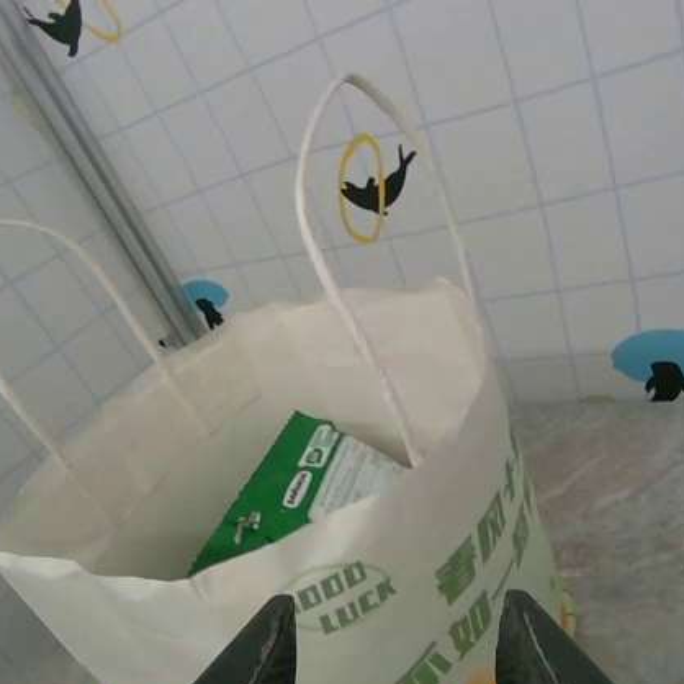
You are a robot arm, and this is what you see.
What is the depth gap between the gripper fingertips and the green packet, along the approach direction only? Use inches.
About 8.2 inches.
What lateral offset separates the green packet from the gripper's fingertips? Use inches.
Left 1.6 inches.
